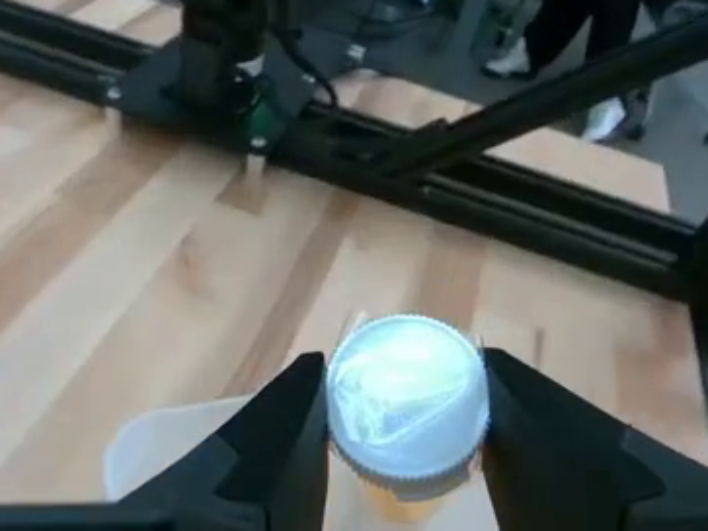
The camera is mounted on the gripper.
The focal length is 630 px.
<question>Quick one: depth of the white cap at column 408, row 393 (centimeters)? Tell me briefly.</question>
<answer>The white cap at column 408, row 393 is at a depth of 9.6 centimeters.</answer>
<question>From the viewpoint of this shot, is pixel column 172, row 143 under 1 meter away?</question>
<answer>Yes.</answer>
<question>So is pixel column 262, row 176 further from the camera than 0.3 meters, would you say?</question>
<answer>Yes.</answer>
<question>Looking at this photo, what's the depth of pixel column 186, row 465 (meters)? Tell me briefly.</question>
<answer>The camera is separated from pixel column 186, row 465 by 0.066 meters.</answer>
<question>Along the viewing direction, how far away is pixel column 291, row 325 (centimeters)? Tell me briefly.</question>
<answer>Measured from the camera, pixel column 291, row 325 is 34.2 centimeters away.</answer>
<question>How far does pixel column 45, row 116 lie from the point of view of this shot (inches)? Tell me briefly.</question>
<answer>Looking through the camera, pixel column 45, row 116 is about 17.1 inches away.</answer>
